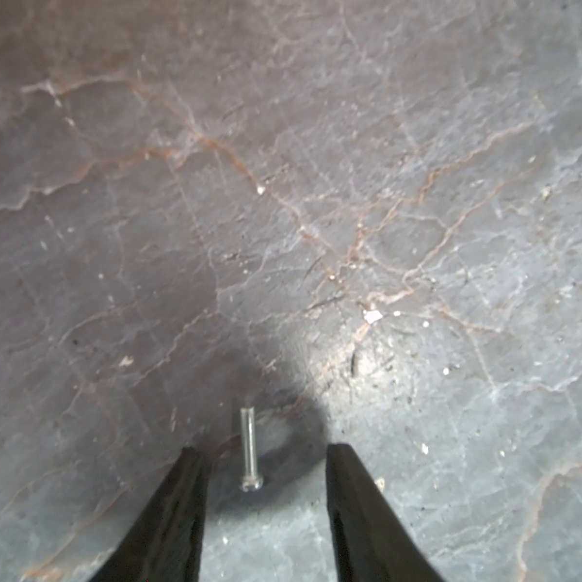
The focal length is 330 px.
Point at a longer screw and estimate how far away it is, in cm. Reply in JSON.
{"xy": [252, 479], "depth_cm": 9.9}
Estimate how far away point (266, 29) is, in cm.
8.1
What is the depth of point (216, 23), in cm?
8.0
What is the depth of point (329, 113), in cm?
8.7
